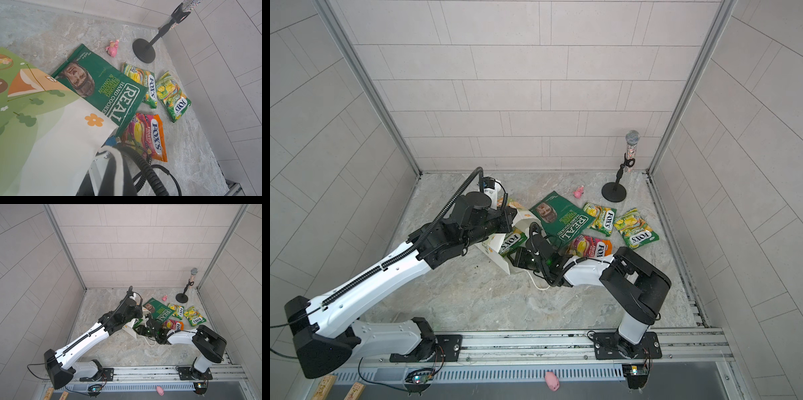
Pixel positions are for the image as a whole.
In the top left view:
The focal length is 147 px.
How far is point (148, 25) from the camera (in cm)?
79.9
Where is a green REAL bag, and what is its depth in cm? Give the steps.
Pixel: (106, 90)
Edge pixels: (70, 55), (134, 115)
Size in pixels = √((134 - 70)² + (115 - 55)²) = 88 px
True size ≈ 26.3 cm
Distance from the camera = focal length × true size / size in pixels = 147 × 26.3 / 88 = 43.9 cm
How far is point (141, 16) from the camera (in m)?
0.727
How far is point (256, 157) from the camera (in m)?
0.537
